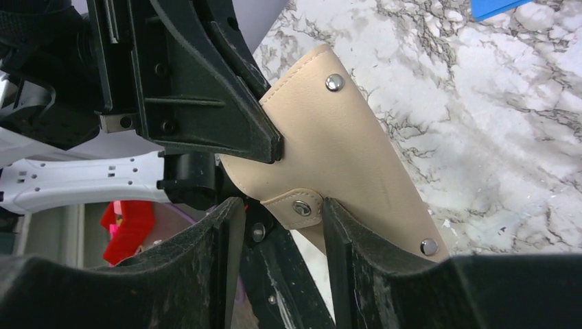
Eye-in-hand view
Q: Judging by depth only, is the surface at x=364, y=243 nearer to the viewer than the surface at x=324, y=153?
A: Yes
Q: Find the distance between the surface at x=505, y=197 and the camera. (Unit: m) No need to be exact.
A: 0.26 meters from the camera.
Q: I need to know which is nearer the camera, the surface at x=62, y=232 or the surface at x=410, y=106.
A: The closer one is the surface at x=410, y=106.
Q: distance from camera to the surface at x=76, y=92 in m? No need to be exact.
A: Looks like 0.22 meters.
Q: The surface at x=76, y=92 from the surface at x=410, y=106, distance in m? No need to be exact.
A: ~0.32 meters
Q: Find the distance between the surface at x=159, y=127 and the camera. (Unit: m) No need to be exact.
A: Somewhere near 0.16 meters.
